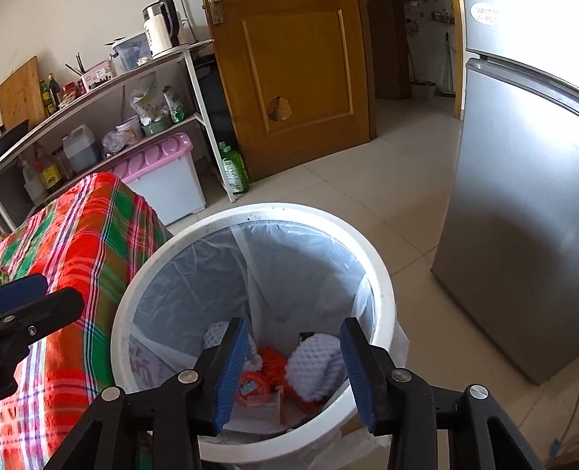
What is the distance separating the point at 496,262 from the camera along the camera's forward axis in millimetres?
447

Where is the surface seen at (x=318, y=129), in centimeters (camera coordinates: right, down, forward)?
(14.5, -54.6, 130.3)

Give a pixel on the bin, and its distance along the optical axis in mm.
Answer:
[381, 280], 186 mm

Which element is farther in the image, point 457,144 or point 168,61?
point 457,144

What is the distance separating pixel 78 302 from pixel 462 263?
2.287ft

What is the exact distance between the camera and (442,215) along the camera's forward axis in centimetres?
94.5

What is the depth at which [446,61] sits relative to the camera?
2.365 metres

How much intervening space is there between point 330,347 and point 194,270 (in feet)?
0.563

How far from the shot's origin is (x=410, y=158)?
1.320 metres

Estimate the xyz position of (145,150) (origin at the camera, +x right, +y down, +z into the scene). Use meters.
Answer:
(-0.692, -0.422, 1.121)

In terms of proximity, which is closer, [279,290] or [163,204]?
[279,290]

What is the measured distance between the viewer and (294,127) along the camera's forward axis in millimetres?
1243

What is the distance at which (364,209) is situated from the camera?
1030 millimetres

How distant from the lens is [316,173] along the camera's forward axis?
1.293 m

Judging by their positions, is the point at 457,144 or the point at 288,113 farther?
the point at 457,144

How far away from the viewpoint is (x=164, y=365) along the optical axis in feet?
0.742

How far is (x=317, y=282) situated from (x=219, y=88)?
1.095 meters

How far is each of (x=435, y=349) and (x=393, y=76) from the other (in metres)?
2.557
